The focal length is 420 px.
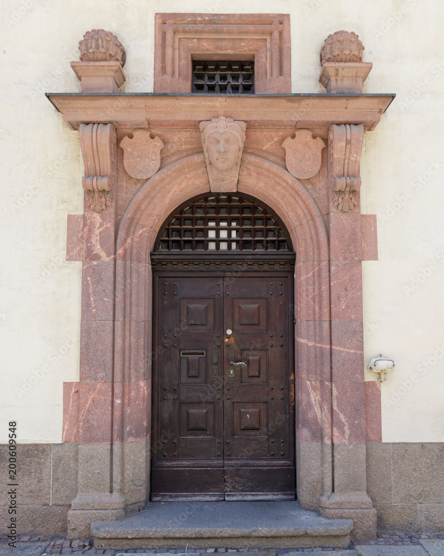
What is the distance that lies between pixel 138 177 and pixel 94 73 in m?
1.06

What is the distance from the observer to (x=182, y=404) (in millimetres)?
4484

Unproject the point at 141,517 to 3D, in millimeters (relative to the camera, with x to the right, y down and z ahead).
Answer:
(-754, 2236, 3963)

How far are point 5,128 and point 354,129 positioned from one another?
11.5 ft

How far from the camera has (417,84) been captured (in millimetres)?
4375

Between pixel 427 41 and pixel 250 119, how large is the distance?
2073mm

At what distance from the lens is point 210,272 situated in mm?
4559

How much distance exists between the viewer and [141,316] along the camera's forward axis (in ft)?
13.9

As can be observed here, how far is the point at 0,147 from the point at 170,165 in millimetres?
1749

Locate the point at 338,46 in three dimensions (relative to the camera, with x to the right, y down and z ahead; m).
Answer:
(1.13, -2.24, 4.12)

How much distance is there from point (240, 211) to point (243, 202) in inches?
4.2

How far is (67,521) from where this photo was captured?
3953 millimetres

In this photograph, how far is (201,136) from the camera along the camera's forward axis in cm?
419

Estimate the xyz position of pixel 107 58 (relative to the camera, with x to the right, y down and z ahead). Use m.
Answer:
(-1.12, -2.13, 4.13)

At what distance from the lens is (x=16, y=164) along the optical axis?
170 inches

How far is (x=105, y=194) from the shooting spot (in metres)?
4.17

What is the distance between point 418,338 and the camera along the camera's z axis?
4.26 m

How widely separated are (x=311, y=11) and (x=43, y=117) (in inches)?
117
